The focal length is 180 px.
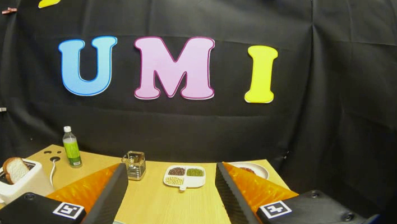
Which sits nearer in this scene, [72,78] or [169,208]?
[169,208]

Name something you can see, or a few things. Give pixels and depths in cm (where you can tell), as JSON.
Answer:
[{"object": "white toaster", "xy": [17, 188]}, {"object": "white plate", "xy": [255, 168], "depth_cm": 74.1}, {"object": "black cloth wall", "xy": [170, 122], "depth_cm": 84.6}, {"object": "small metal-and-glass caddy", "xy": [135, 164]}, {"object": "green bottle", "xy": [71, 147], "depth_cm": 62.5}, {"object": "table", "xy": [160, 218], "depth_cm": 45.2}]

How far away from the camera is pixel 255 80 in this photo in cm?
84.1

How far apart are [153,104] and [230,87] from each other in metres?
0.363

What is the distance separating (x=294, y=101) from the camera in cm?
89.7

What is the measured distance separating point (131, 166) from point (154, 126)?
0.263 m

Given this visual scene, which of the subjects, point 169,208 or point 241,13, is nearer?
point 169,208

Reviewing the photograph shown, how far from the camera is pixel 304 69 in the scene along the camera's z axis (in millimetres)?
855

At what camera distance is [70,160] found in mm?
631

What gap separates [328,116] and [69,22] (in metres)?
1.476

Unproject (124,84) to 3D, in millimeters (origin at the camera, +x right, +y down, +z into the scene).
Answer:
(-336, -140, 783)

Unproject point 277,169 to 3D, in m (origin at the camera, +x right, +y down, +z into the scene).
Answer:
(0.496, 0.418, 1.030)

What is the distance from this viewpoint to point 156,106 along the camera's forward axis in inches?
32.32

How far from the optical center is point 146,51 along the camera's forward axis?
29.44 inches

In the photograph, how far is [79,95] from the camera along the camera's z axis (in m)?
0.776

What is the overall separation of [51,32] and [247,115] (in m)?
1.157

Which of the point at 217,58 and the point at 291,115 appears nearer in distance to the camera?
the point at 217,58

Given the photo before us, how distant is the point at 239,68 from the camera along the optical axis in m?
0.814
